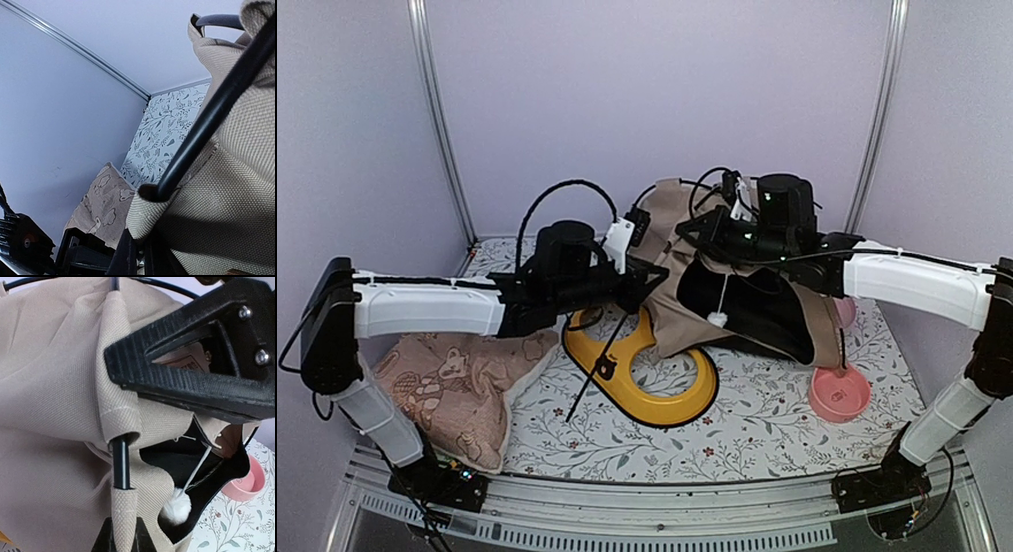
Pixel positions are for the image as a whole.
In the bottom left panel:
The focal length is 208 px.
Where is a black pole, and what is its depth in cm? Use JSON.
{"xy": [120, 460], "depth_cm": 7.2}
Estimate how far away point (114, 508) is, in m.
0.069
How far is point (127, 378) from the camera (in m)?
0.072
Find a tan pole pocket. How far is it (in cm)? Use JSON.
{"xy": [124, 523], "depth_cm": 6.7}
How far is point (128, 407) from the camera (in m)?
0.073
